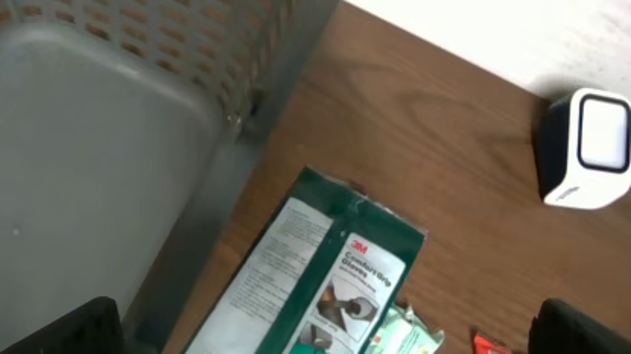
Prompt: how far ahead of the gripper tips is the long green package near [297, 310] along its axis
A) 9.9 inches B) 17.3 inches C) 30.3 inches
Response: A

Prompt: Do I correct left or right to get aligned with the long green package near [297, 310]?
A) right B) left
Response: B

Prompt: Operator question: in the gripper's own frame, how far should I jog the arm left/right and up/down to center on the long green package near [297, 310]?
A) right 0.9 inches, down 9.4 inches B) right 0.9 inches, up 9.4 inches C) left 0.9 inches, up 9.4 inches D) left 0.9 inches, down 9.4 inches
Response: D

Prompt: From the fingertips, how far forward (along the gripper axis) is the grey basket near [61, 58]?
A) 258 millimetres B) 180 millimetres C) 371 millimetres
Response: C

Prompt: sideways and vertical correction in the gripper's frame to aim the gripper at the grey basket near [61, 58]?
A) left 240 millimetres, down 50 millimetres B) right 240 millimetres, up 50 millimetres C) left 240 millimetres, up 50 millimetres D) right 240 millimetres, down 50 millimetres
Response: A

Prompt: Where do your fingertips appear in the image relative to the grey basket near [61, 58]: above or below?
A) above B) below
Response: B

